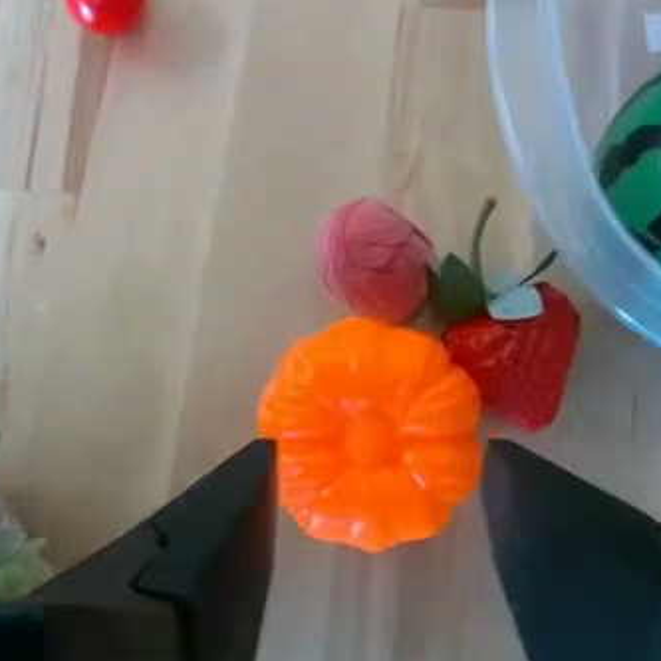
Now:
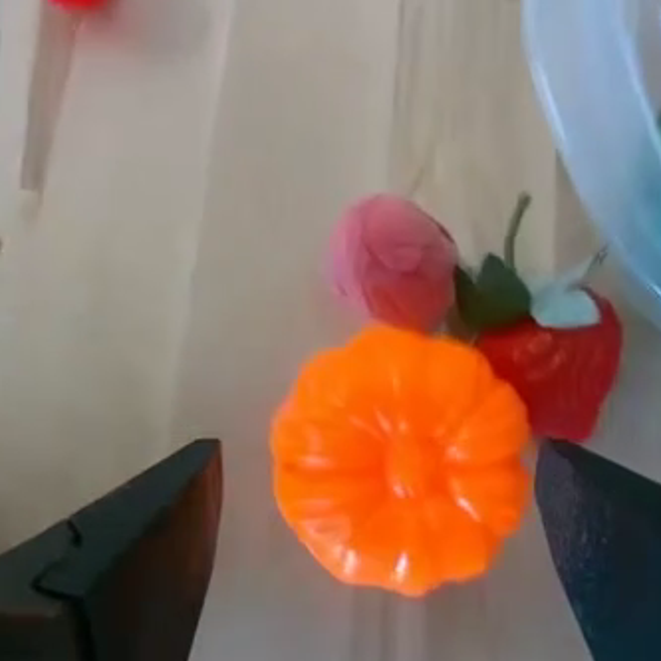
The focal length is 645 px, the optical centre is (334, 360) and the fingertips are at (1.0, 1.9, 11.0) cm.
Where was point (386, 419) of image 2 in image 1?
[345, 398]
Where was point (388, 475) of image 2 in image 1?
[346, 446]
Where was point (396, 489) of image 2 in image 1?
[353, 459]
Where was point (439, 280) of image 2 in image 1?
[409, 276]
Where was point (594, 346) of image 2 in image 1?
[544, 336]
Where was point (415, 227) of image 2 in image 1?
[388, 228]
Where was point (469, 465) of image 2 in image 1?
[417, 440]
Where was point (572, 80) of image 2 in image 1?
[524, 95]
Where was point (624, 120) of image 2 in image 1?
[560, 133]
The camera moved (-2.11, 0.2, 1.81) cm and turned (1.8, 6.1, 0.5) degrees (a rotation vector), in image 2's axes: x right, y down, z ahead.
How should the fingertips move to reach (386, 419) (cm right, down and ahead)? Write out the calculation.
In image 1: (345, 398)
Lens distortion: small
With the camera's turn undone = (345, 398) rotated by (-1.8, -6.1, -0.5) degrees = (277, 419)
Shift in x = 277 − 386 = -109 px
Pixels from centre = 277 − 334 = -57 px
Depth = (focal length × move right − pixels from centre × move ahead) ÷ shift = (645 × (-2.11) − (-57) × 1.81) ÷ (-109) = (-1360.95 − (-103.17)) ÷ (-109) = -1257.78 ÷ (-109) = 11.5 cm
Right of the camera = (x − centre x) × depth ÷ focal length = (386 − 334) × 11.5 ÷ 645 = 0.9 cm
Down from the camera = (y − centre y) × depth ÷ focal length = (419 − 360) × 11.5 ÷ 645 = 1.1 cm
From the fingertips = (right, down, depth) − fingertips = (0.9, 1.1, 11.5) − (1.0, 1.9, 11.0) = (-0.1, -0.8, 0.5) cm
Between the fingers? maybe
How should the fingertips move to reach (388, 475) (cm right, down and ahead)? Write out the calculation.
In image 1: (346, 446)
Lens distortion: small
With the camera's turn undone = (346, 446) rotated by (-1.8, -6.1, -0.5) degrees = (278, 467)
Shift in x = 278 − 388 = -110 px
Pixels from centre = 278 − 334 = -56 px
Depth = (focal length × move right − pixels from centre × move ahead) ÷ shift = (645 × (-2.11) − (-56) × 1.81) ÷ (-110) = (-1360.95 − (-101.36)) ÷ (-110) = -1259.59 ÷ (-110) = 11.5 cm
Right of the camera = (x − centre x) × depth ÷ focal length = (388 − 334) × 11.5 ÷ 645 = 1.0 cm
Down from the camera = (y − centre y) × depth ÷ focal length = (475 − 360) × 11.5 ÷ 645 = 2.1 cm
From the fingertips = (right, down, depth) − fingertips = (1.0, 2.1, 11.5) − (1.0, 1.9, 11.0) = (0.0, 0.2, 0.5) cm
Between the fingers? yes
